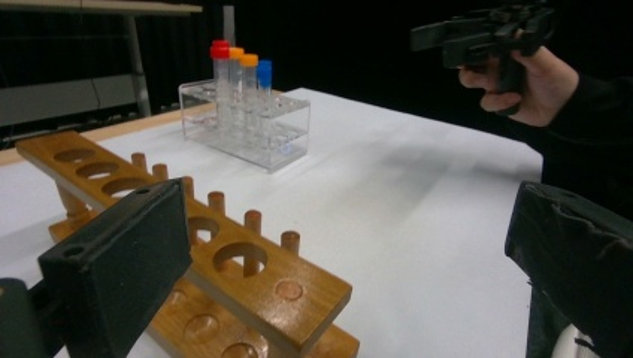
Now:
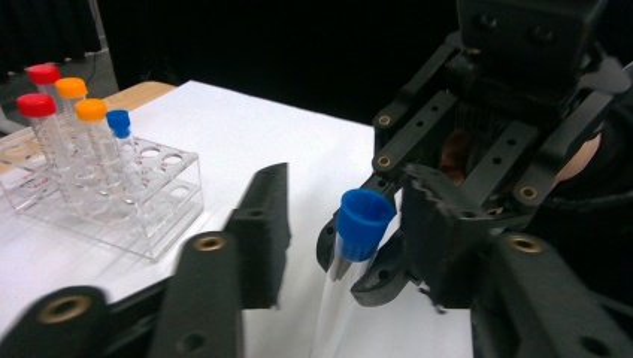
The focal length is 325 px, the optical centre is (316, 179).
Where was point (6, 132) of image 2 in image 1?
hidden
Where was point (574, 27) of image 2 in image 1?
moved
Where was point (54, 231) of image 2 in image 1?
[206, 150]
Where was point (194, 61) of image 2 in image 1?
hidden
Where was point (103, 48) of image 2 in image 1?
hidden
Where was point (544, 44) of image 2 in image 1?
out of view
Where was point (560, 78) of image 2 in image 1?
out of view
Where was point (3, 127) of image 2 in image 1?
hidden
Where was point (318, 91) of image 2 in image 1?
hidden
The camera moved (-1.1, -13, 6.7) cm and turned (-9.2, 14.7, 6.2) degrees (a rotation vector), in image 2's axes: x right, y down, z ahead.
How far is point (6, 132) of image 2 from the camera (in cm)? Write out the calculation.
Match in image 1: hidden, so can't triangulate
Depth by eye ≈ 139.9 cm
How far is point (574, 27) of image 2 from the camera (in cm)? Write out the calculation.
Match in image 1: it moved, so can't triangulate
Depth by eye ≈ 10.3 cm
